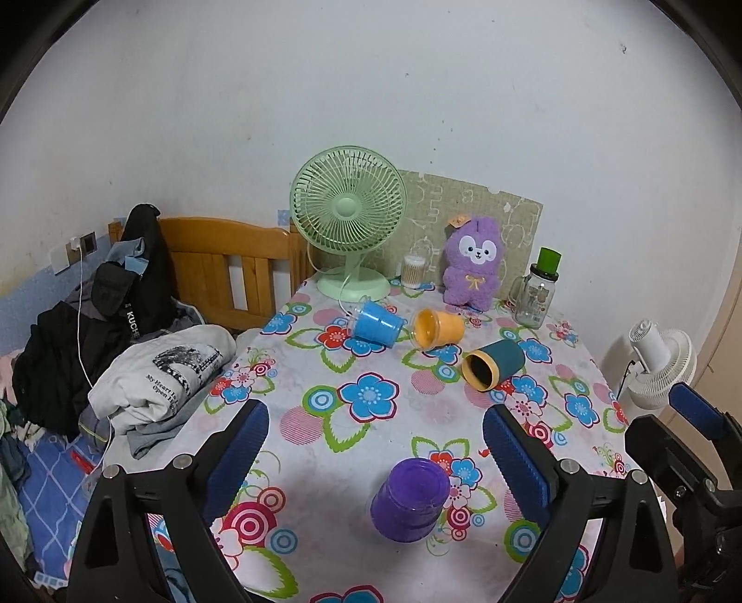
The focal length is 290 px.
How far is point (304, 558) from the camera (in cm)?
19.4
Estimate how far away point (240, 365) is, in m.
0.41
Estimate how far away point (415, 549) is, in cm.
21.3
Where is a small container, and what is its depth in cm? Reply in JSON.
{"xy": [414, 269], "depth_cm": 69.1}
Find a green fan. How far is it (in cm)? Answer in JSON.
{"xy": [348, 218], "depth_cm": 48.8}
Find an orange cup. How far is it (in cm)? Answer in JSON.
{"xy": [438, 328], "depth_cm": 45.8}
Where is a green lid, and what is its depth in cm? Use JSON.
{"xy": [549, 260], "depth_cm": 53.4}
